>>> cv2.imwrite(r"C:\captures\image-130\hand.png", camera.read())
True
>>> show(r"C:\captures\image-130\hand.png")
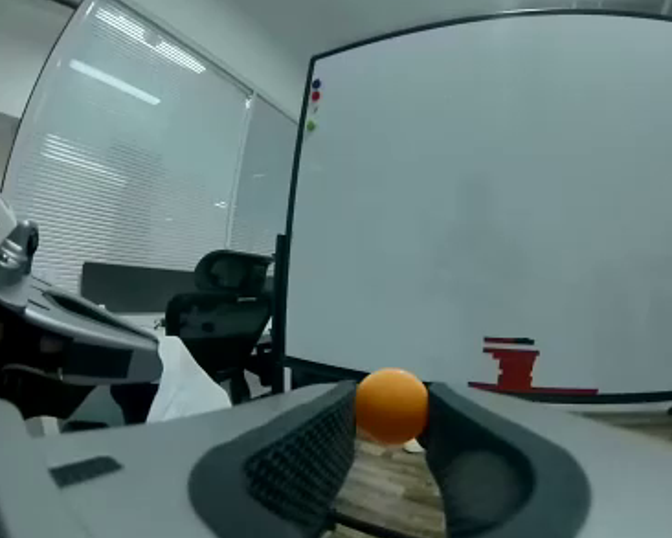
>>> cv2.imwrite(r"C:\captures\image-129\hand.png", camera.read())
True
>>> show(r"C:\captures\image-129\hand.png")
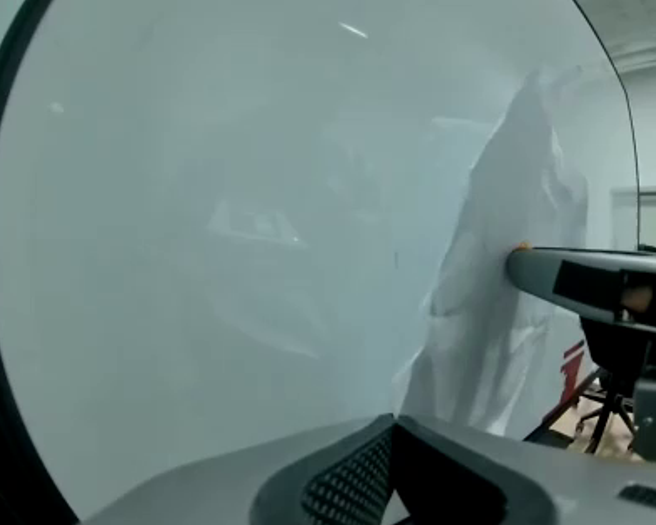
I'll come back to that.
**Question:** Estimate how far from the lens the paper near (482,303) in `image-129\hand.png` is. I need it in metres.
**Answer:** 0.151 metres

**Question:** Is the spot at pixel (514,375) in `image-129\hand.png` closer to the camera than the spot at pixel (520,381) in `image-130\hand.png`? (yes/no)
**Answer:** Yes

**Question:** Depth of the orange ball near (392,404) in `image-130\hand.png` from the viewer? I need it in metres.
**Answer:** 0.105 metres

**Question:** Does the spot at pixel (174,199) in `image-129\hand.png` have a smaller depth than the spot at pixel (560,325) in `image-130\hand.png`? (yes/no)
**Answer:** Yes

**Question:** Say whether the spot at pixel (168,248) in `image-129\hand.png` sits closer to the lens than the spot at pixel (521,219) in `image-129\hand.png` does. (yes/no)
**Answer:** Yes

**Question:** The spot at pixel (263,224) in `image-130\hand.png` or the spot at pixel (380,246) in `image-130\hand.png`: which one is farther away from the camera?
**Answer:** The spot at pixel (263,224) in `image-130\hand.png`

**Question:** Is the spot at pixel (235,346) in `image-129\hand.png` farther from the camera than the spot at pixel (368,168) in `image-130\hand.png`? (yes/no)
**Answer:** No

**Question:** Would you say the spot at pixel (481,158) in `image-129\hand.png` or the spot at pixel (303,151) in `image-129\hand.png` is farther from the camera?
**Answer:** The spot at pixel (481,158) in `image-129\hand.png`

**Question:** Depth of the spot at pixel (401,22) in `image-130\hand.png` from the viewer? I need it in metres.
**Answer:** 2.446 metres

